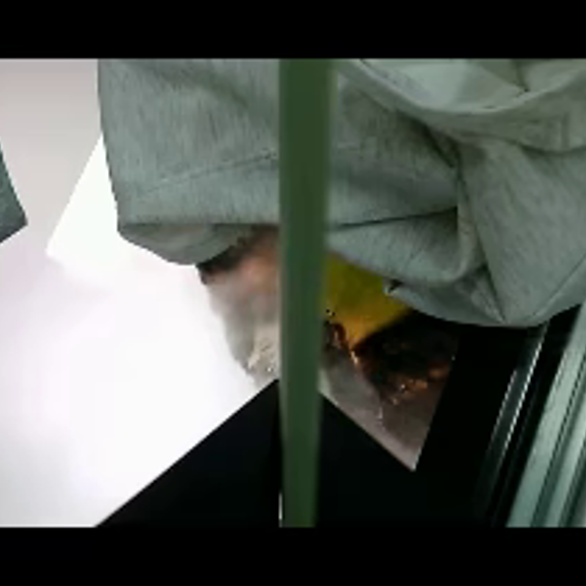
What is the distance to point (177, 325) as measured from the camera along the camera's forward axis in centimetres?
45.1

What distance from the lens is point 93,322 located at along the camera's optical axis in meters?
0.45

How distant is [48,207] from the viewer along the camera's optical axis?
0.47 metres

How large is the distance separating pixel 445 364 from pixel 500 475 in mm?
81

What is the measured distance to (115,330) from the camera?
447 mm

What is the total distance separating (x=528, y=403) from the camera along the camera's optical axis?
45.2 centimetres

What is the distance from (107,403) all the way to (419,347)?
0.21m

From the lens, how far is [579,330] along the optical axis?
45.7 centimetres

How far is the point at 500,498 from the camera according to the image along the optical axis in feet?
1.45

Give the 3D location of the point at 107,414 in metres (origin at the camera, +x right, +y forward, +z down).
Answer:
(-0.122, 0.435, 0.080)

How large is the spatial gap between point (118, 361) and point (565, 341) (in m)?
0.30

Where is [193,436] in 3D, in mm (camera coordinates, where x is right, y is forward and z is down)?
(-65, 437, 94)

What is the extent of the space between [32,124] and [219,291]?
188 millimetres

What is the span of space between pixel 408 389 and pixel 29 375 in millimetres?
252

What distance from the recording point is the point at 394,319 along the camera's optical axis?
1.500 feet

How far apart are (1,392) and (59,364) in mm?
42

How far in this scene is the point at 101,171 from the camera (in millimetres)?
473

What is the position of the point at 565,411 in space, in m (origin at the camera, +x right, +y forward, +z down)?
(0.179, 0.447, 0.078)
